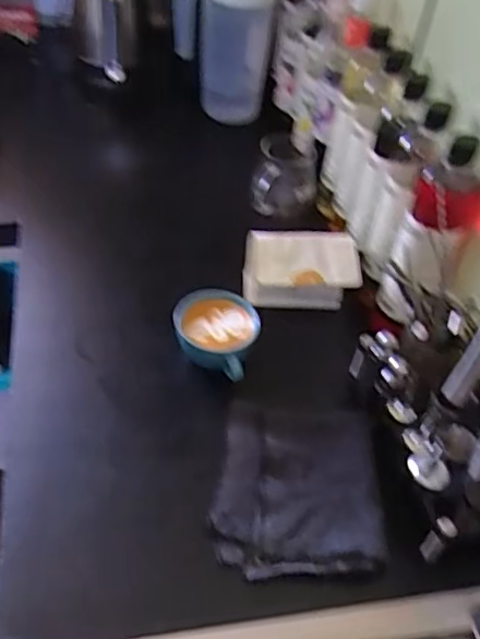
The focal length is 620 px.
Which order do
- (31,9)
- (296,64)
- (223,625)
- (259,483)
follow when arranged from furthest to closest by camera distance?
(31,9), (296,64), (259,483), (223,625)

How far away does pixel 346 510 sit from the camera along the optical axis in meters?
0.629

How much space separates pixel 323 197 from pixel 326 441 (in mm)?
428

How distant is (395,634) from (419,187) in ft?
1.489

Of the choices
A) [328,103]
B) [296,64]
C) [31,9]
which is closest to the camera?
[328,103]

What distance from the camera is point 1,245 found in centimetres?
99.1

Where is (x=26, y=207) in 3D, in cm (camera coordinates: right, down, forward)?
(-32.0, -16.8, 93.0)

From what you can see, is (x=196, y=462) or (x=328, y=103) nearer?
(x=196, y=462)

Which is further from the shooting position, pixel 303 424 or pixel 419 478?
pixel 303 424

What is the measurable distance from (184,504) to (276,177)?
1.695 ft

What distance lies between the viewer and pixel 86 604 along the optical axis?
567mm

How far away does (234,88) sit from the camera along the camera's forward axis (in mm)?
1292

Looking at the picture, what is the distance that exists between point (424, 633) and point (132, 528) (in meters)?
0.289

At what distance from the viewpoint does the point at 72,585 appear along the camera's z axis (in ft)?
1.891

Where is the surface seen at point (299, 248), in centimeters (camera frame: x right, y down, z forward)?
(7.5, -9.0, 79.5)

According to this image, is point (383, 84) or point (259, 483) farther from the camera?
point (383, 84)

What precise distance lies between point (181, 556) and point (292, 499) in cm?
12.6

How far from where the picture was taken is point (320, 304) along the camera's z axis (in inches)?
33.61

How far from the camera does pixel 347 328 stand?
0.860 m

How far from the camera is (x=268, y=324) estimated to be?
2.825ft

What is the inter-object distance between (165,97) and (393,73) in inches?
20.11

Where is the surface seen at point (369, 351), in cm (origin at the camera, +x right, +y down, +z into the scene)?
(14.7, 3.7, 71.6)

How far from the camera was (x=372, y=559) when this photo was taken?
23.23 inches
